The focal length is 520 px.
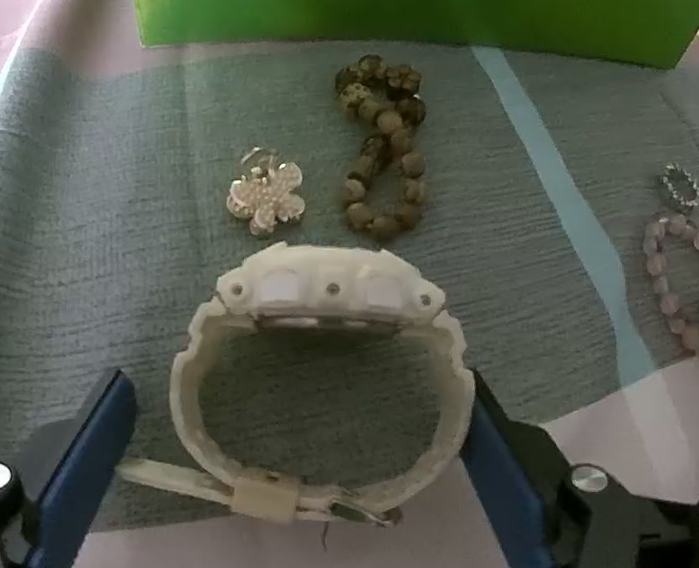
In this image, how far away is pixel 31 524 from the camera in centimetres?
6.2

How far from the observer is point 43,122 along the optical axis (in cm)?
14.4

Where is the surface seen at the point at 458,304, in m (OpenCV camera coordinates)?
(0.032, 0.006, 0.147)

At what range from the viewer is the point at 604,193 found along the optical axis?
17.8 centimetres

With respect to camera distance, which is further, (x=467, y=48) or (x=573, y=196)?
(x=467, y=48)

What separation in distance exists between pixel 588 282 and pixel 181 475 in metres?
0.134

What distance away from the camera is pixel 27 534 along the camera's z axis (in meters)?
0.061

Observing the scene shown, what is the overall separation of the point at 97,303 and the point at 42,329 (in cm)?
1.8

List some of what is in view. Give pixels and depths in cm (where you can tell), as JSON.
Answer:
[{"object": "brown bead bracelet", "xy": [384, 150]}, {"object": "flower brooch", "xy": [266, 202], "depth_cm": 14.0}, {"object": "white watch", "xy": [318, 370], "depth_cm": 13.2}]

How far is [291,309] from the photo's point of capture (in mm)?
102

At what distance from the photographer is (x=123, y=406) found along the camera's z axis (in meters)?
0.102

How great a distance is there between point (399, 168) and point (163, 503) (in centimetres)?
12.2

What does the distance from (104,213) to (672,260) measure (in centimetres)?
20.0

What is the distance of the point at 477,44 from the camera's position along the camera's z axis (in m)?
0.204

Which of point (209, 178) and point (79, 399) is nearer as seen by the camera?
point (79, 399)

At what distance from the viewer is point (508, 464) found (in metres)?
0.086

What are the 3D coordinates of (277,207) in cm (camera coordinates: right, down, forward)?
(-2.0, -2.1, 14.1)

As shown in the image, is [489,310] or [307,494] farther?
[489,310]
